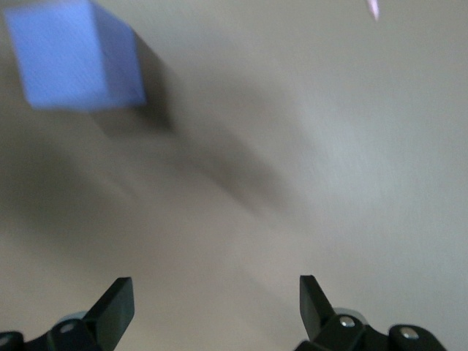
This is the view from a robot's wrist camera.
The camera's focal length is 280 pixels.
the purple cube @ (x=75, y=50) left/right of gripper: Left
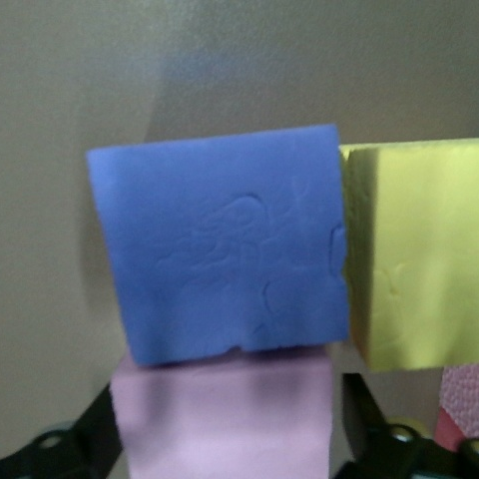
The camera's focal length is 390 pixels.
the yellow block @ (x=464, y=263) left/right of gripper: Right
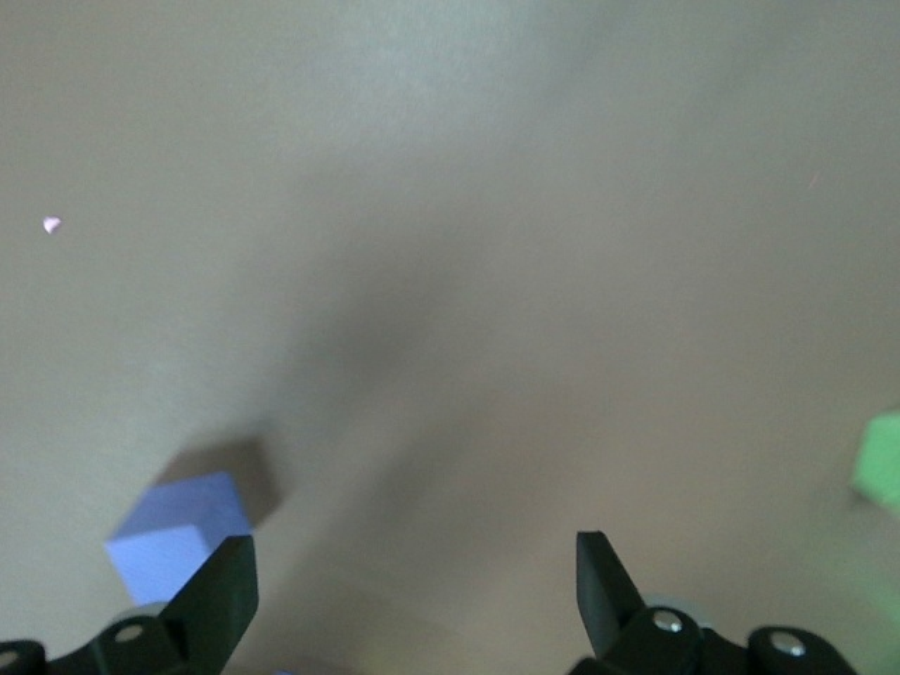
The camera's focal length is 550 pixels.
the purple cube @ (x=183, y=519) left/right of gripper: Left
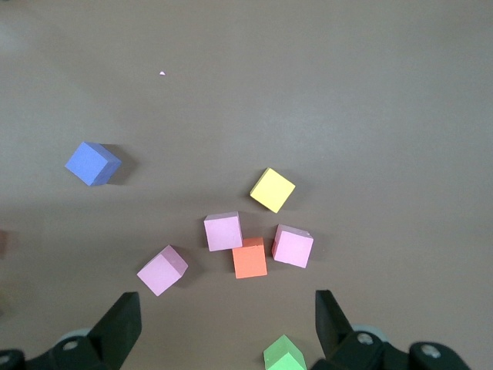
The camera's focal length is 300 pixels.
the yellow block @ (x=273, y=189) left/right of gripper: Right
